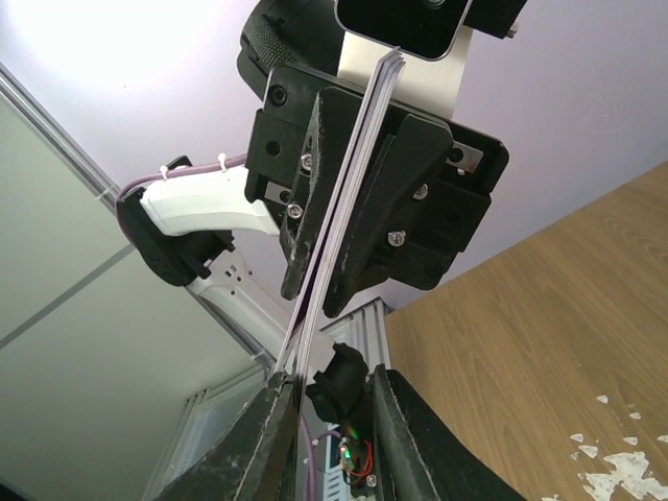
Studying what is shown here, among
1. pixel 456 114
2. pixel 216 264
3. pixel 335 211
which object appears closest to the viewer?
pixel 335 211

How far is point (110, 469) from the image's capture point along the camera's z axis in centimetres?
117.4

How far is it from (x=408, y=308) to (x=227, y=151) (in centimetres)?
44.6

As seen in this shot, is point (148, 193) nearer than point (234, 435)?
No

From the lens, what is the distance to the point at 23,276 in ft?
2.919

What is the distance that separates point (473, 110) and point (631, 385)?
47.1cm

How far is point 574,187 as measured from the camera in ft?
2.437

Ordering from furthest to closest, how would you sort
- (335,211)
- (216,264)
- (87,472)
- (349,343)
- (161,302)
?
(87,472) > (161,302) > (349,343) > (216,264) > (335,211)

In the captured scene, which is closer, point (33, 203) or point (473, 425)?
point (473, 425)

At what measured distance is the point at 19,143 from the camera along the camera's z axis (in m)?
0.756

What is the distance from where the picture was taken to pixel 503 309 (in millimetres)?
629

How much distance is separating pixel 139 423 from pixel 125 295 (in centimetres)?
40.6

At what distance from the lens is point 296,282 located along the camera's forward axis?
0.101 metres

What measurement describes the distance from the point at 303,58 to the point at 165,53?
568mm

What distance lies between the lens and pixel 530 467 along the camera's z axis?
1.396ft

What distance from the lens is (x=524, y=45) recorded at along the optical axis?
2.117 ft

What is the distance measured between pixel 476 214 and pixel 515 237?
26.99 inches

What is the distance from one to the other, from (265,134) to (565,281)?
0.570m

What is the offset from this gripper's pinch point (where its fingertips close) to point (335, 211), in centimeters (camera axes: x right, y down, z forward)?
(0.0, -4.3, 0.4)

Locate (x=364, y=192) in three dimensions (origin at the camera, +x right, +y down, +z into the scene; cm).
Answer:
(0.8, -1.7, 11.5)

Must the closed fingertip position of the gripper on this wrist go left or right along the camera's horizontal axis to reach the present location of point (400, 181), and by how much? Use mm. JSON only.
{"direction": "right", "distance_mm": 19}

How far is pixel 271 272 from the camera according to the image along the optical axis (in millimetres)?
867

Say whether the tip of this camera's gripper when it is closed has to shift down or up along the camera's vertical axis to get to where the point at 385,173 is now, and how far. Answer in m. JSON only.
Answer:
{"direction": "up", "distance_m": 0.056}

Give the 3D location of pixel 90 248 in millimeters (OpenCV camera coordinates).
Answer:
(-523, -7, 864)

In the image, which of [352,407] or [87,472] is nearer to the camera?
[352,407]

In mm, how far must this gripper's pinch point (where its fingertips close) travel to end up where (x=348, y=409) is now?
465

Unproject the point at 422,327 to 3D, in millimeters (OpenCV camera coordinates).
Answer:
(152, 132, 717)
